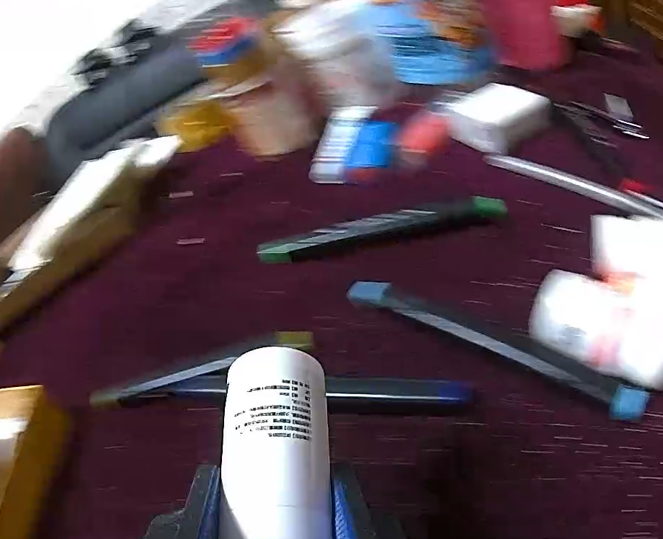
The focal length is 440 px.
- The white bottle located at (275, 450) and the purple worktop located at (591, 529): which one is nearer to the camera?
- That would be the white bottle.
- Between the white bottle located at (275, 450) and the purple worktop located at (591, 529), what's the distance?
- Around 12.5 cm.
- Report the depth value at pixel (416, 88).
- Pixel (416, 88) sits about 37.6 cm away.
- Report the depth value at pixel (102, 474).
- About 22.6 cm.
